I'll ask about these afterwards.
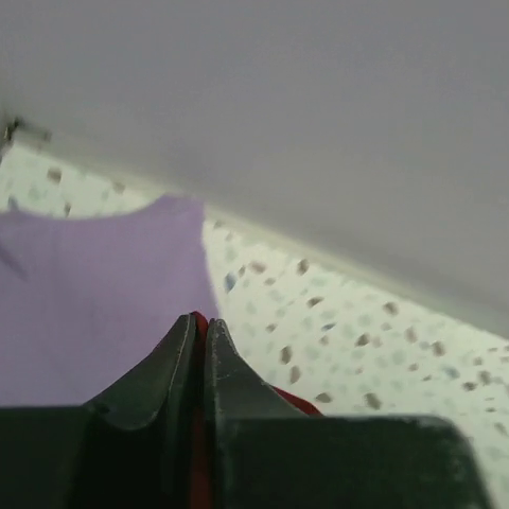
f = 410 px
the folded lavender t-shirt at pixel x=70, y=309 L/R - left
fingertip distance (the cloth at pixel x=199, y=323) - 1.6 cm
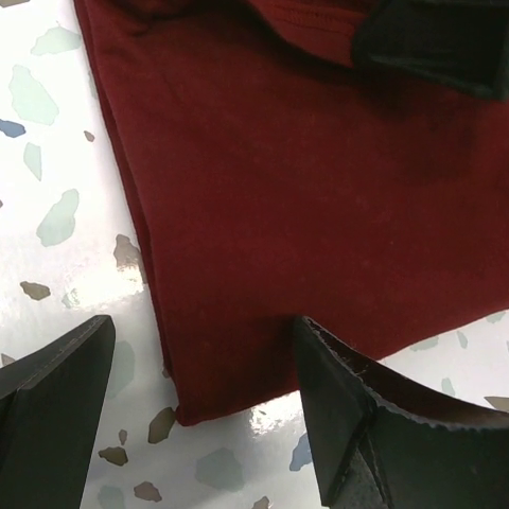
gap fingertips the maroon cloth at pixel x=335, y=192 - 8.2 cm
